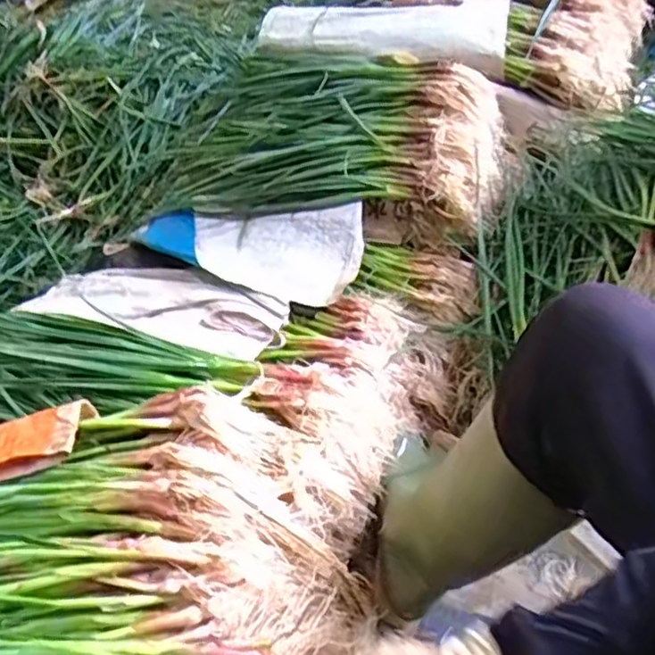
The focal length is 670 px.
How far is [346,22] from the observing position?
1403 millimetres

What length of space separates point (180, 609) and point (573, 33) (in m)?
1.296

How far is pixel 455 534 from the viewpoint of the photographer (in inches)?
25.13

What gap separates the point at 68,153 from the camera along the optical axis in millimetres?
1574

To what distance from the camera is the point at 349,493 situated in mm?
750

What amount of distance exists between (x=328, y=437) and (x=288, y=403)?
62 mm

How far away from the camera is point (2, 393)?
0.793m

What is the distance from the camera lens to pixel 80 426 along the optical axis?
69.3 cm

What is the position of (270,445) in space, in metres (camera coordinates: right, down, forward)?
(-0.061, 0.127, 0.725)

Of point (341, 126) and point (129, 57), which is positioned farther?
point (129, 57)

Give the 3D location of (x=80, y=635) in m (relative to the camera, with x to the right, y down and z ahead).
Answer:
(-0.181, 0.226, 0.494)

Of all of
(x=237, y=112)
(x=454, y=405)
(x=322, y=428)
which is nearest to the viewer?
(x=322, y=428)

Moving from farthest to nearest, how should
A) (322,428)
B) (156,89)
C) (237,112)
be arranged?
(156,89), (237,112), (322,428)

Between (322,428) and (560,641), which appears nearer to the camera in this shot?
(560,641)

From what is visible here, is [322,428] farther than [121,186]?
No

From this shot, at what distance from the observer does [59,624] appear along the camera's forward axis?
1.626ft

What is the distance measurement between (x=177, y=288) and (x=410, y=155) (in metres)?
0.436

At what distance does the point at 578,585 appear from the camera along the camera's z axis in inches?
31.10

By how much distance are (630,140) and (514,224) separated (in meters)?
0.200

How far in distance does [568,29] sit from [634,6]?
0.249m

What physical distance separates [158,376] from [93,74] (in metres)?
1.116

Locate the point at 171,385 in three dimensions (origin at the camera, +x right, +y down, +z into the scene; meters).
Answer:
(-0.187, 0.069, 0.810)

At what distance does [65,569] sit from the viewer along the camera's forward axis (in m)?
0.516
